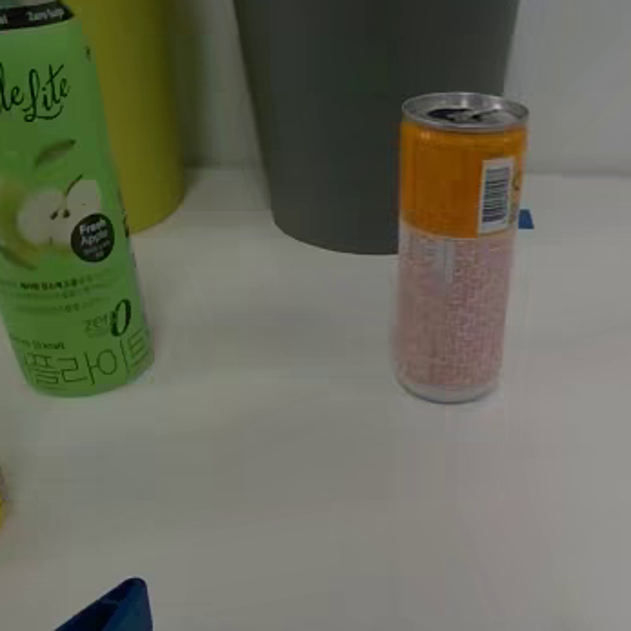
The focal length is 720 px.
<question>What's the distance to the can @ (460,171) from the camera position? I need it in mm. Reply in plain English.</question>
<answer>About 279 millimeters.</answer>
<question>Give an estimate of the overall length of the can @ (460,171). I need it in mm. Reply in plain English.</question>
<answer>It comes to about 138 millimeters.</answer>
<question>What's the grasp width for the can @ (460,171)? I need it in mm. Reply in plain English.</question>
<answer>Close to 48 millimeters.</answer>
